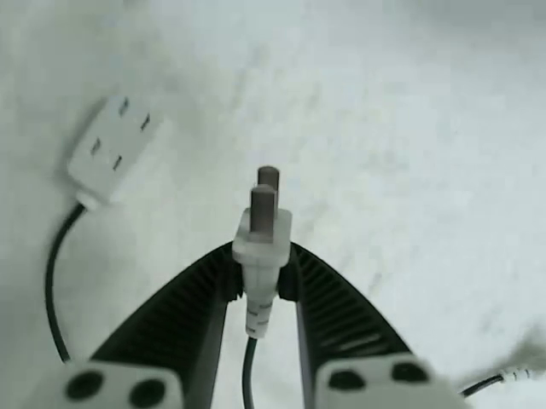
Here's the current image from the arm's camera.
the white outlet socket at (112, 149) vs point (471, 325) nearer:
white outlet socket at (112, 149)
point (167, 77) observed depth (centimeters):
18.0
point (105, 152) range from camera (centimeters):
17.9
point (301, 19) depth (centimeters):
18.5
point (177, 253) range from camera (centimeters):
18.7
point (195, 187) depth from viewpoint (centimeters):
18.6
